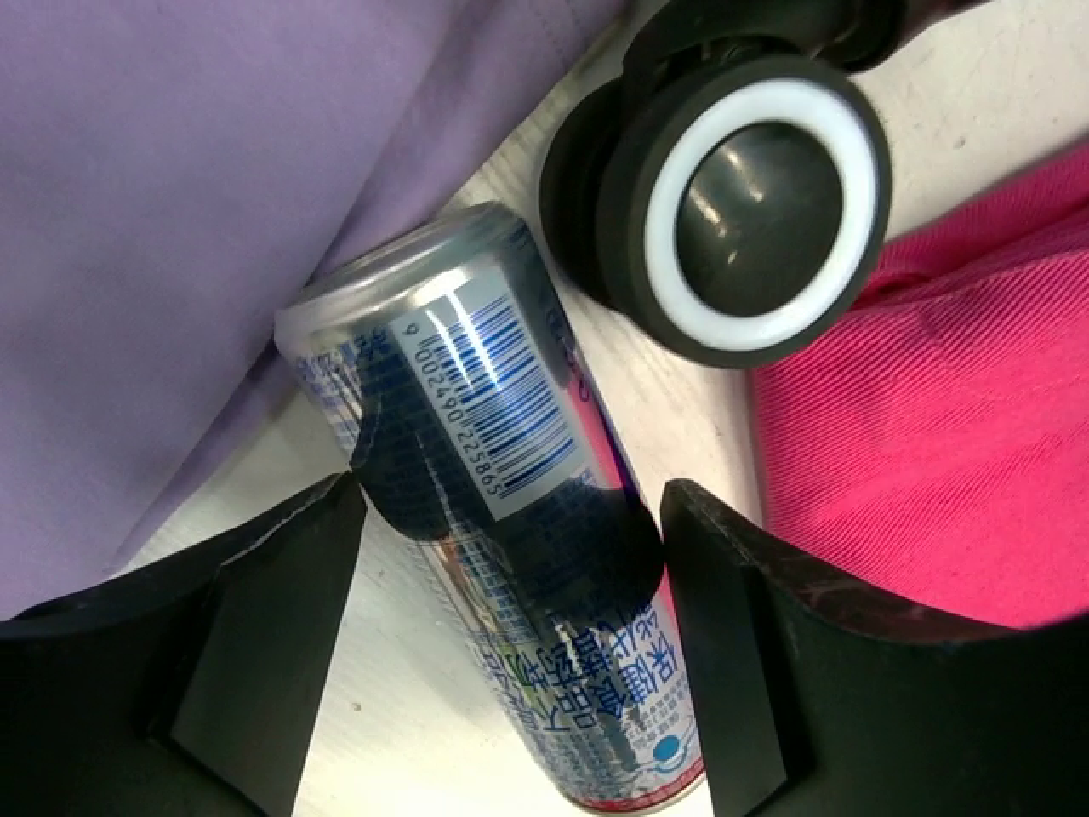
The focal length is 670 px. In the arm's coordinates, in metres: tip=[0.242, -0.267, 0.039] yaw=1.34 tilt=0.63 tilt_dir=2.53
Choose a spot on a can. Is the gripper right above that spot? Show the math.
Can: pixel (496, 545)
Going straight down, the gripper lands at: (507, 490)
Error right in the picture ≈ -0.008 m
Error up in the picture ≈ 0.002 m
Picture right, in the arm's axes = (cos(yaw), sin(yaw)) = (cos(1.34), sin(1.34)) = (0.229, 0.973)
Picture up, in the arm's axes = (-sin(yaw), cos(yaw)) = (-0.973, 0.229)
Move = error right × picture right + error up × picture up = -0.008 × (0.229, 0.973) + 0.002 × (-0.973, 0.229) = (-0.004, -0.007) m
New position = tip + move = (0.242, -0.267) + (-0.004, -0.007) = (0.238, -0.274) m
Distance to move = √((-0.004)² + (-0.007)²) = 0.008 m
Lined up (within 0.02 m)? 0.008 < 0.02, so yes
